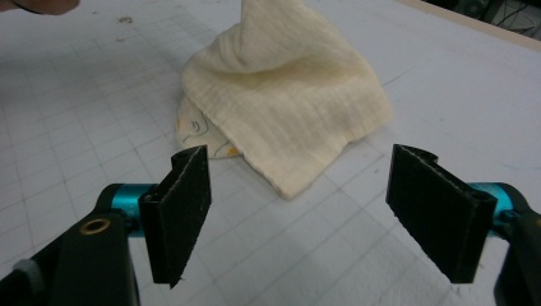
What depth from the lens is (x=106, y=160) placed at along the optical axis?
0.649 ft

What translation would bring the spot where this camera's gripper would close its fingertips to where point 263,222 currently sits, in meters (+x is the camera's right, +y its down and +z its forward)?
(-0.013, 0.035, 0.054)

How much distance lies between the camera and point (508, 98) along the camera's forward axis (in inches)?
9.83

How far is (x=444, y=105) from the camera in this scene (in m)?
0.24

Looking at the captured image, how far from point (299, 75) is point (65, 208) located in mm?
175

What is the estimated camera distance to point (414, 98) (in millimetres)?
249

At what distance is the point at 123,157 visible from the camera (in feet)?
0.65

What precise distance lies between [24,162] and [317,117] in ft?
0.69

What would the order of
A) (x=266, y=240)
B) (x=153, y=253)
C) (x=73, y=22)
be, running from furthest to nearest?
(x=73, y=22), (x=266, y=240), (x=153, y=253)

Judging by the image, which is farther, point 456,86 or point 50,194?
point 456,86

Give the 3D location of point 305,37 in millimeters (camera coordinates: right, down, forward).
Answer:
(22, -73, 175)

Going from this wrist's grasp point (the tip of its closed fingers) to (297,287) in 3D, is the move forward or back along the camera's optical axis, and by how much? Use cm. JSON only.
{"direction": "forward", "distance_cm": 3.0}

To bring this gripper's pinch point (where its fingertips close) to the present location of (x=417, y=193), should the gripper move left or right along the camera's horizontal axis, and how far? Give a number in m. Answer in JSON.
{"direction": "right", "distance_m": 0.037}

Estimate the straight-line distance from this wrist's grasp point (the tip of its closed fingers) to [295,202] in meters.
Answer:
0.07

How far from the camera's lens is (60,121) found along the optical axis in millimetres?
225

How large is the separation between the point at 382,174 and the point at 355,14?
27.0 cm

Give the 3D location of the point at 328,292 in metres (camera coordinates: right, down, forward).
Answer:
(0.030, 0.071, 0.141)

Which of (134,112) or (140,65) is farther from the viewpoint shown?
(140,65)

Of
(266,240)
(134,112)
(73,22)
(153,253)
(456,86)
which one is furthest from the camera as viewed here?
(73,22)

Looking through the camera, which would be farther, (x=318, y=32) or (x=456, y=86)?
(x=456, y=86)

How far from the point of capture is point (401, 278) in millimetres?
146

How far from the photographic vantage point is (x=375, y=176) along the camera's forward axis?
0.627 ft

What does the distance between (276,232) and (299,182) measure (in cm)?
3.9

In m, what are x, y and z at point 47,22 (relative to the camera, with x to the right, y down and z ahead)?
(-0.280, -0.164, 0.347)

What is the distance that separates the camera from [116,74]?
26.9 cm

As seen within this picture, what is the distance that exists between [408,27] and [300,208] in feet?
0.99

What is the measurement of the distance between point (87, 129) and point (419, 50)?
337mm
